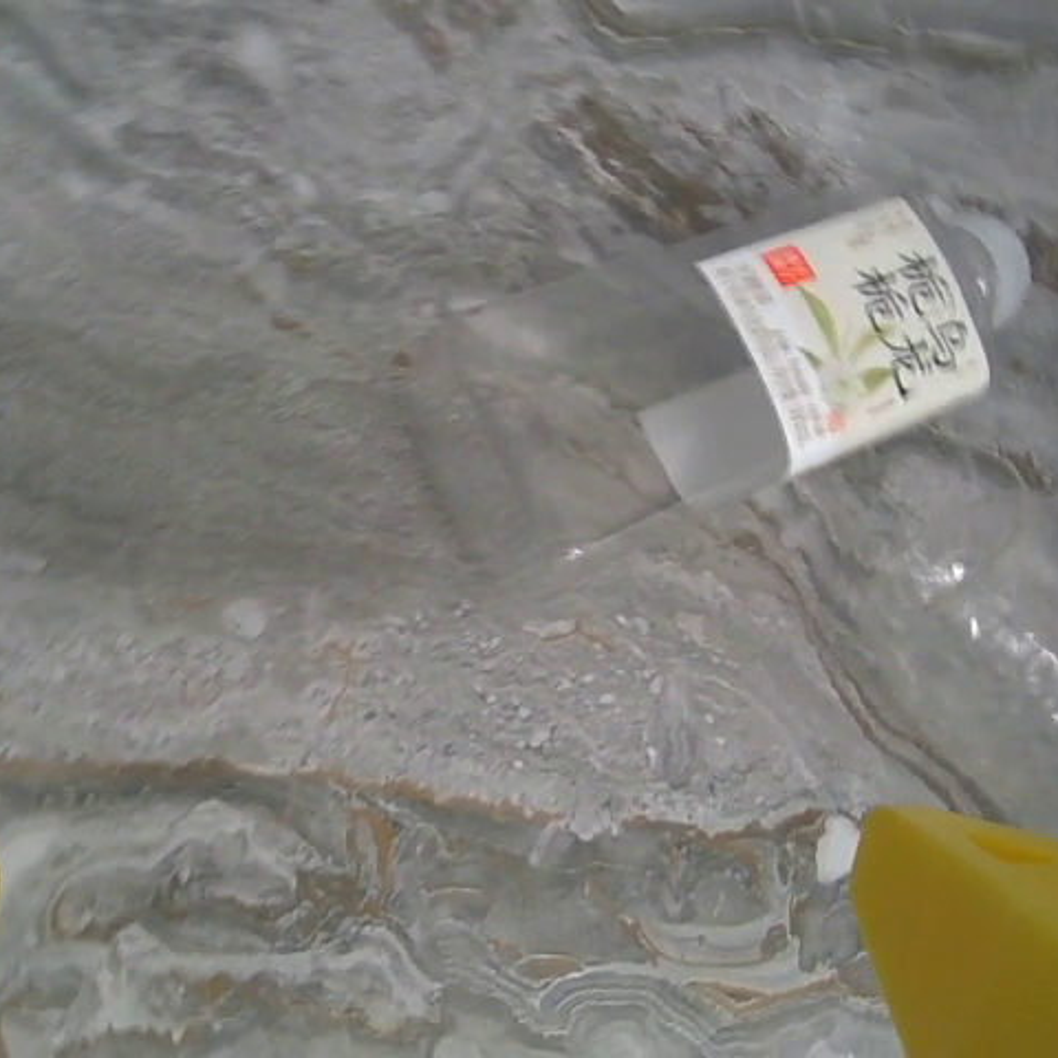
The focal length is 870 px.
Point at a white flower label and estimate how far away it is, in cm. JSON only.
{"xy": [847, 307], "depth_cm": 22.5}
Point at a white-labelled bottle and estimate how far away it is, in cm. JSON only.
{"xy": [591, 402], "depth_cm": 25.8}
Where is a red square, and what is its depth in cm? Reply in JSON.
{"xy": [787, 263], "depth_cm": 22.3}
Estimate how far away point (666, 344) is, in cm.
27.1
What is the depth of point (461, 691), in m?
0.225
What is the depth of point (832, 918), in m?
0.235
